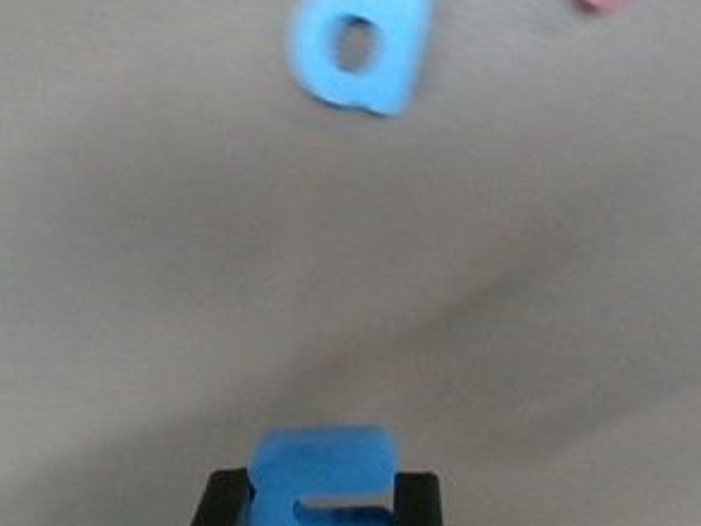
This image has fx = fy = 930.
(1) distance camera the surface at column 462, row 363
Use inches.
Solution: 7.5 inches
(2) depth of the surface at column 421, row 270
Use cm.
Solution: 18.6 centimetres
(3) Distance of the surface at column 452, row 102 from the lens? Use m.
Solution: 0.179 metres
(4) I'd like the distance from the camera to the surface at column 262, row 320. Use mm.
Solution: 190 millimetres
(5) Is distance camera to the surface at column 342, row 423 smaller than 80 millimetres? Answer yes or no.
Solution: no
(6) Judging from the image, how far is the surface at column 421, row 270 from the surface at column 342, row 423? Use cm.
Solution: 3.6 centimetres
